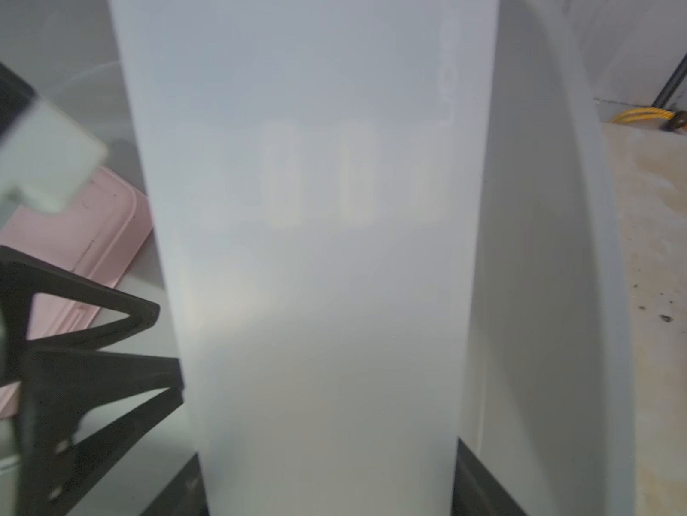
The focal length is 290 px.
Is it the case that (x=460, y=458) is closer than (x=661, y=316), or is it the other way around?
(x=460, y=458)

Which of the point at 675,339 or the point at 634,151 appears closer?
the point at 675,339

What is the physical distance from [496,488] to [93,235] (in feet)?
0.940

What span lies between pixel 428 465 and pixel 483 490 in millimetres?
13

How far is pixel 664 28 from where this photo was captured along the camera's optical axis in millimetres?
167

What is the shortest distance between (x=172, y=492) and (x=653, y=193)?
0.924 ft

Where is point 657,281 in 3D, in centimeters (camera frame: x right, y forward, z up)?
(18.8, 17.8, -1.3)

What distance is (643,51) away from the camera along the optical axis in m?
0.179

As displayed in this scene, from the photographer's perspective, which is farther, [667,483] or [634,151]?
[634,151]

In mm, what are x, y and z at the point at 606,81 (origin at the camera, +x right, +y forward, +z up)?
(172, 199, 107)

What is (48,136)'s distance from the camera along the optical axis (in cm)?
7.9

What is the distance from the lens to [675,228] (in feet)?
0.602

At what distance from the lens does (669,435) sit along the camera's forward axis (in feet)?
0.527

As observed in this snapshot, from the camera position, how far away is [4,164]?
76 millimetres

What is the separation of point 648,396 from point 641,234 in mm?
90

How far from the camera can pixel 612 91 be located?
20.3 centimetres

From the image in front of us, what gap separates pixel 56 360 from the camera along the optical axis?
9.3 centimetres
